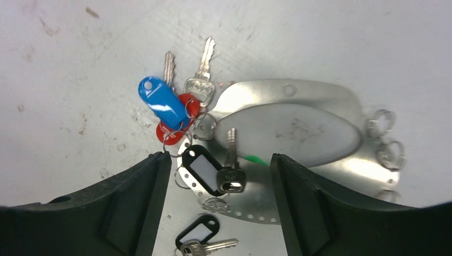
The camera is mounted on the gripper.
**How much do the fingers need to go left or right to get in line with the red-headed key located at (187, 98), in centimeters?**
3 cm left

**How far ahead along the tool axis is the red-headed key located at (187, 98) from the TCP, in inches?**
2 in

